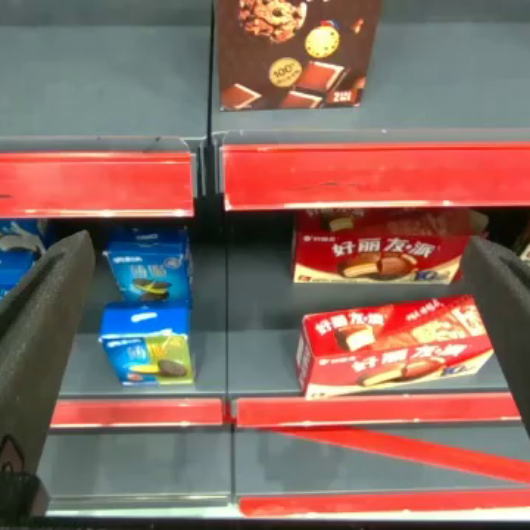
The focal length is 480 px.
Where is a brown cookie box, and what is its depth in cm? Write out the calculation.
Pixel: (296, 53)
Edges: (217, 55), (371, 55)
Size in the image = 371 − 217 = 154 px
Actual size ≈ 9.7 cm
Depth = focal length × actual size ÷ size in the image = 480 × 9.7 ÷ 154 = 30.2 cm
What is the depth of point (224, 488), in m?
0.873
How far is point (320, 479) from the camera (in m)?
0.886
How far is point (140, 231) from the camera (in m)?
0.614
